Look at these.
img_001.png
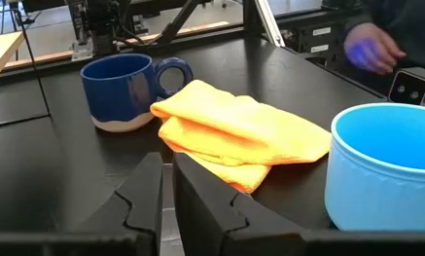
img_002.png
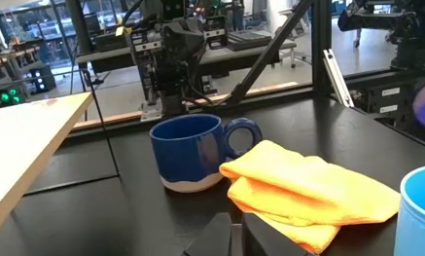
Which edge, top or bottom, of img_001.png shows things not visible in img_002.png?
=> bottom
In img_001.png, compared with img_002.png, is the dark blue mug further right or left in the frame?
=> left
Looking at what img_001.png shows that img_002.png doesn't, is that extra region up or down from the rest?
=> down
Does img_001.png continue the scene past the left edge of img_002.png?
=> no
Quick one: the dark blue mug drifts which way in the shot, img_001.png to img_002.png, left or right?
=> right
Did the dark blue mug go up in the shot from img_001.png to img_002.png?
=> no
